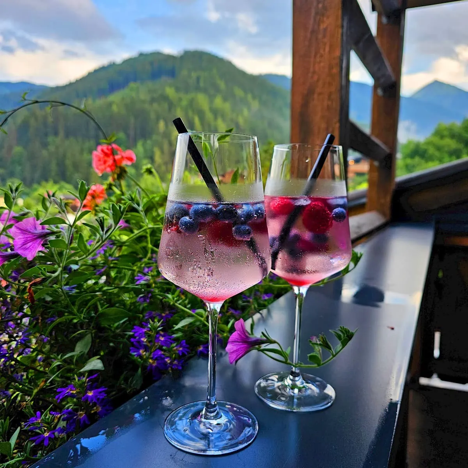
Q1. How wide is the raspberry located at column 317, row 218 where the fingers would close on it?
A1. About 2.5 centimetres.

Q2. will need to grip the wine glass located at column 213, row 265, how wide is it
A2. I'd estimate 8.3 centimetres.

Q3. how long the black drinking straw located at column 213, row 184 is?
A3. Approximately 13.0 centimetres.

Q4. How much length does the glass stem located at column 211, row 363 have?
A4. 8.9 centimetres or so.

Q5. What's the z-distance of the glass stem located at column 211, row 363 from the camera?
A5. 47.7 centimetres, roughly.

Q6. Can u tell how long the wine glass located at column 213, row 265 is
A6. That's around 23.4 centimetres.

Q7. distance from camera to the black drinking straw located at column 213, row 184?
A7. 45.1 centimetres or so.

